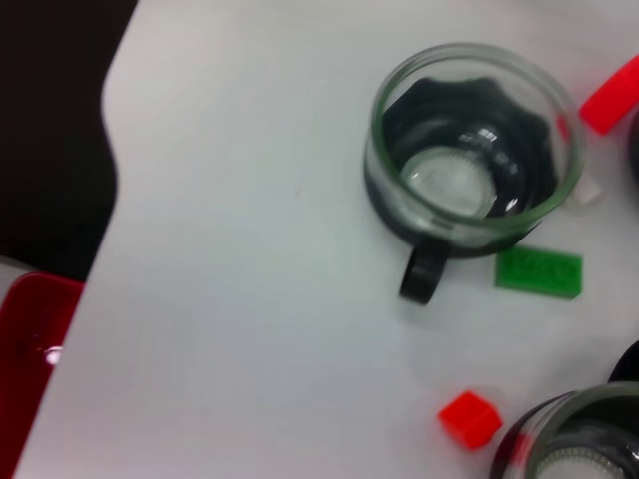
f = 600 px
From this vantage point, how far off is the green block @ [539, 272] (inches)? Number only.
9.9
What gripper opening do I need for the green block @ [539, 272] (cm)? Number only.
1.9
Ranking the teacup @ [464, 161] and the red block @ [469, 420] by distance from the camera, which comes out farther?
teacup
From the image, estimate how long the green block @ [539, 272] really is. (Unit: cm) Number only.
3.5
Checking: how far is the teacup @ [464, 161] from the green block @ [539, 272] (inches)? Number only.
2.3
